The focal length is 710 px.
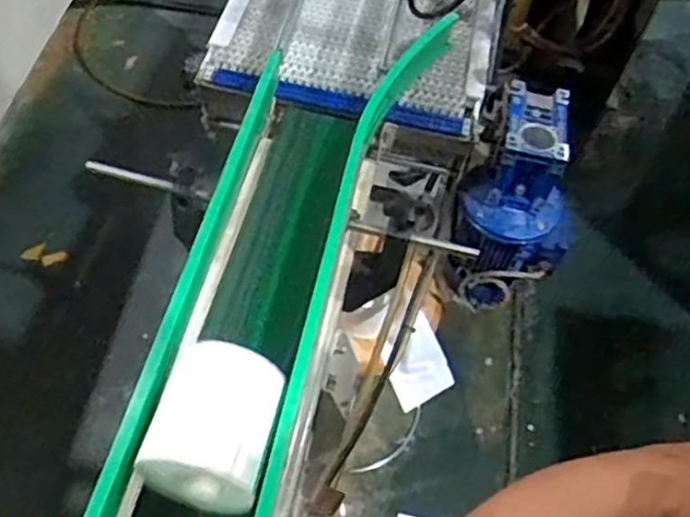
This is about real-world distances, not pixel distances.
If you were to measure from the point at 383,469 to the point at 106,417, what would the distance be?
595 mm

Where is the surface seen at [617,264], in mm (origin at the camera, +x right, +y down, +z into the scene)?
(642, 13, 1678)

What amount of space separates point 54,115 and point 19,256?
382 millimetres

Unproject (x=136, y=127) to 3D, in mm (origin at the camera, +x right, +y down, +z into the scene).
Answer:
(-572, -359, 1943)

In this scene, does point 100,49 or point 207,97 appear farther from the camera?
point 100,49

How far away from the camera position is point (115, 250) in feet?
5.790

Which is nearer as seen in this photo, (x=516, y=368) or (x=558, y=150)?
(x=558, y=150)

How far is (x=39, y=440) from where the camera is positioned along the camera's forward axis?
1583 millimetres

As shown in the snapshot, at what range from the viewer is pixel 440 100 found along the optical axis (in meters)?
1.012

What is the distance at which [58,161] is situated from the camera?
180.4 cm

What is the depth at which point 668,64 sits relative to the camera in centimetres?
204.9

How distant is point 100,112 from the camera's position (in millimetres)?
1913

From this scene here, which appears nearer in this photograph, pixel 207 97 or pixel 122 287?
pixel 207 97

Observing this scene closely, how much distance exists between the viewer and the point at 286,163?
940 millimetres

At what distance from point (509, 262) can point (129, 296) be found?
3.356 ft

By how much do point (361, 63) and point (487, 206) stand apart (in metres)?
0.278

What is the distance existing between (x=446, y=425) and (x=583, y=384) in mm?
327

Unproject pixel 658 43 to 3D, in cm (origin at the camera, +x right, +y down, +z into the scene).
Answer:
(86.2, -59.1, 196.9)

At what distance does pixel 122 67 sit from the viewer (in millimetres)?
2233

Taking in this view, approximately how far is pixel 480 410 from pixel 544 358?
18.8 cm

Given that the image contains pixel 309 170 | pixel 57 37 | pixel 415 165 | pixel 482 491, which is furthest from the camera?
pixel 57 37

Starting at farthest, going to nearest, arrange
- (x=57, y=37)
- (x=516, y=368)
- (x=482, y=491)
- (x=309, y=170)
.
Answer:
(x=57, y=37) → (x=516, y=368) → (x=482, y=491) → (x=309, y=170)

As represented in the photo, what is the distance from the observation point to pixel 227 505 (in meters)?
0.620
